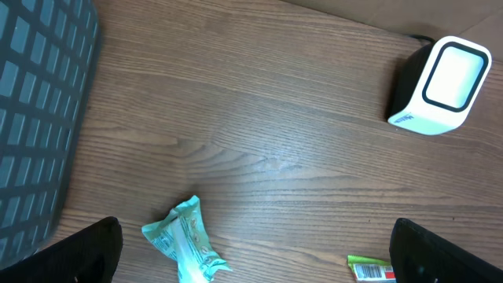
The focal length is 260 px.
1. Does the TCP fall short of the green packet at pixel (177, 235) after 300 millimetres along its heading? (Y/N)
N.
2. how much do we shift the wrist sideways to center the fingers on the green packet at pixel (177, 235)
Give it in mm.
Left by 92 millimetres.
